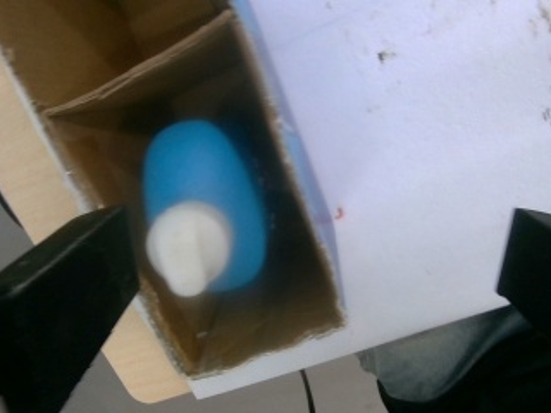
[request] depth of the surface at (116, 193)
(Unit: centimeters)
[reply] 19.6 cm
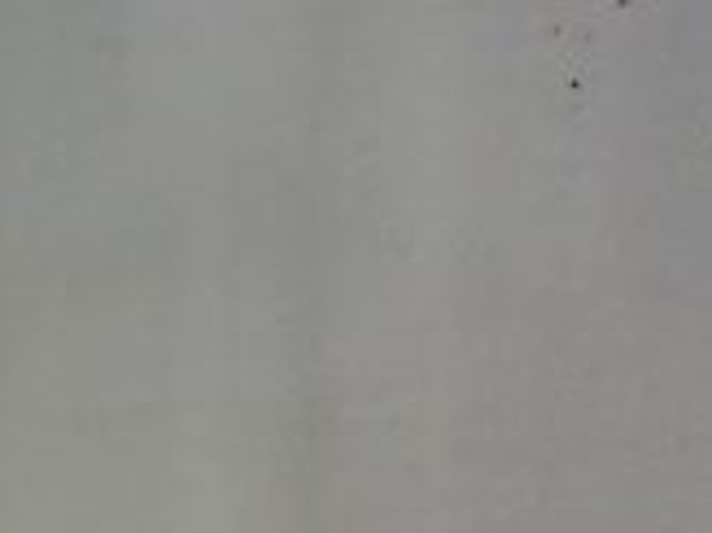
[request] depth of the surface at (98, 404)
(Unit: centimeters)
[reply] 22.3 cm
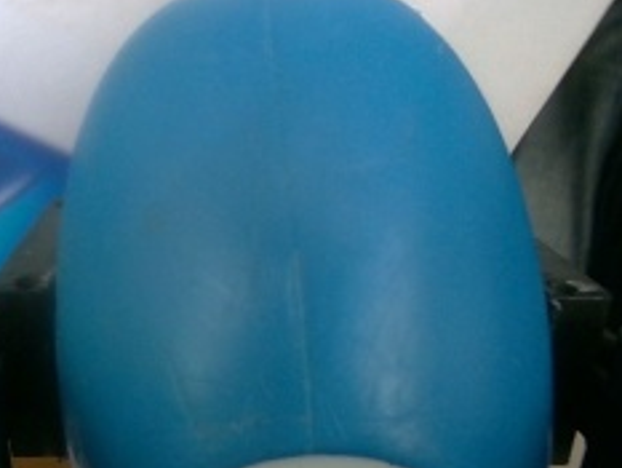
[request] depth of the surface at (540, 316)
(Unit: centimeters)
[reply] 7.6 cm
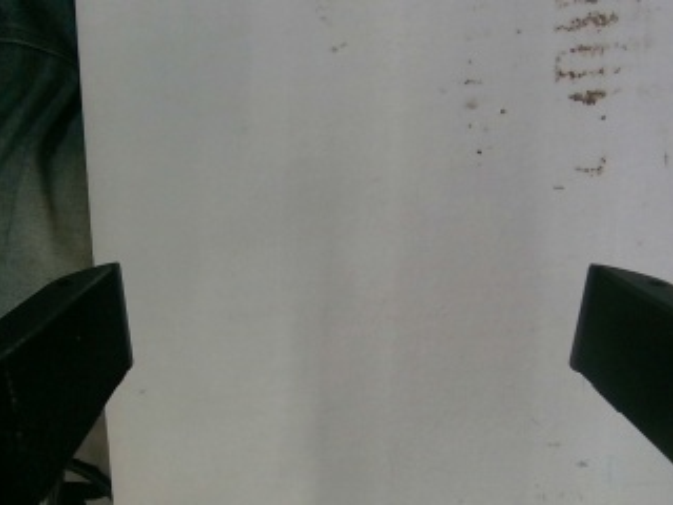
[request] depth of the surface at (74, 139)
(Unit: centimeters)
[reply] 30.5 cm
